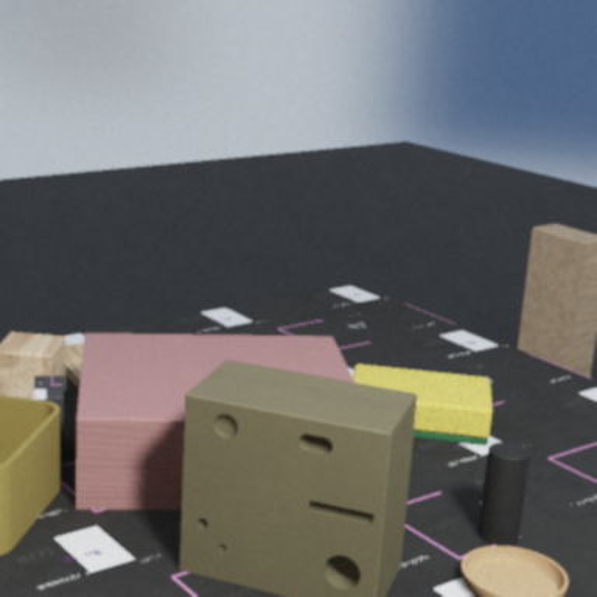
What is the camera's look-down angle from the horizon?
17°

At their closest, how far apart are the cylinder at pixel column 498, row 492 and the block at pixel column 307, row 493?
2.6 in

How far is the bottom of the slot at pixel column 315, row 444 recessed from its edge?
0.4 in

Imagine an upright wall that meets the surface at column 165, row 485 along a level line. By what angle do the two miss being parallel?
0°

